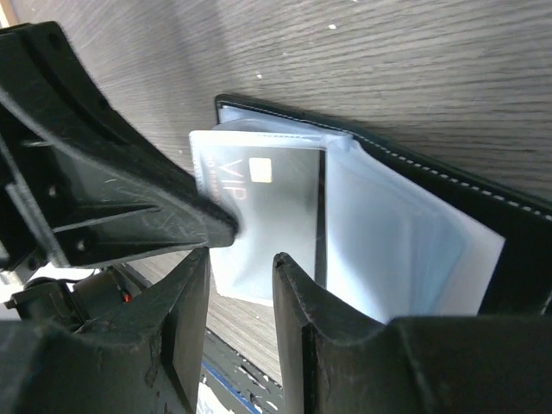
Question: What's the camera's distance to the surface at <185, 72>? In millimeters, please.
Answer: Roughly 208 mm from the viewpoint.

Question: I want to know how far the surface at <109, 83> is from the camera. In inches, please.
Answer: Maybe 11.8 in.

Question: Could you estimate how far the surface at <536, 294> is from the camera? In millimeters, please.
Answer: 112 mm from the camera.

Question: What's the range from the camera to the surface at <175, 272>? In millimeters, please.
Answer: 111 mm.

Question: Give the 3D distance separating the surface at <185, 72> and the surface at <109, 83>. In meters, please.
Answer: About 0.131 m.

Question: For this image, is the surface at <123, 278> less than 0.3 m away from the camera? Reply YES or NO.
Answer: NO

